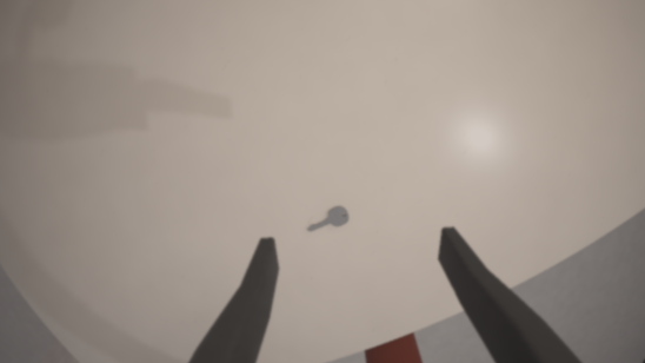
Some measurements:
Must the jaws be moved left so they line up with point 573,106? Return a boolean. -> False
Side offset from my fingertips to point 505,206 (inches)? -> Right 7.1 in.
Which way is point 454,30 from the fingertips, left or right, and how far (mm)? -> Right 103 mm.
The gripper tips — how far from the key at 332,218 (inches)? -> About 7.6 in.
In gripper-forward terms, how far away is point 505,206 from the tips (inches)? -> About 7.1 in.
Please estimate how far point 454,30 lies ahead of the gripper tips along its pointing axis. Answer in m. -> About 0.186 m.
